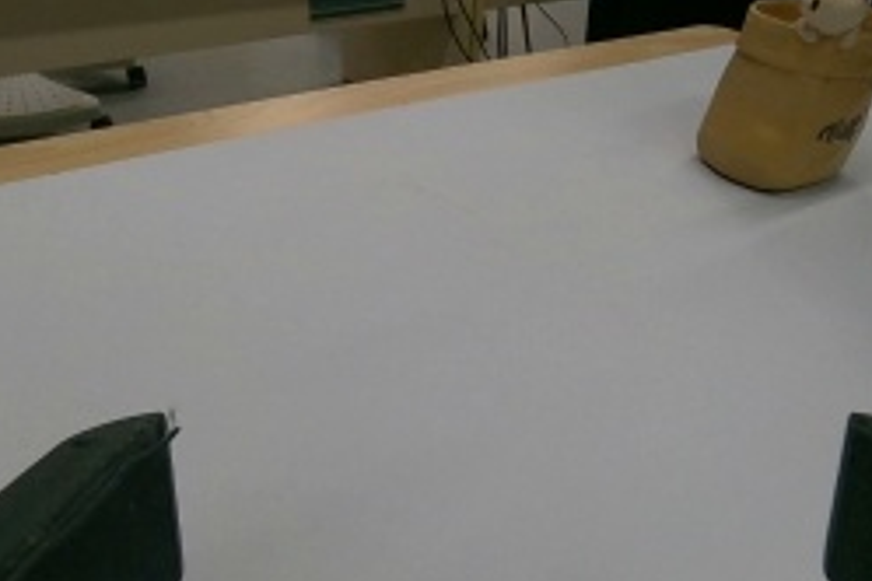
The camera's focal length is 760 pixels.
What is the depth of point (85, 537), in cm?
7.3
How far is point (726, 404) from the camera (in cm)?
26.9
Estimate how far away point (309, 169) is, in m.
0.39
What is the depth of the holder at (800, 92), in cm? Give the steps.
True span ≈ 7.4 cm
Opposite edges: (729, 64), (865, 119)
Span in the image = √((865 - 729)² + (119 - 64)²) = 147 px
Depth = focal length × true span / span in the image = 760 × 7.4 / 147 = 38.3 cm
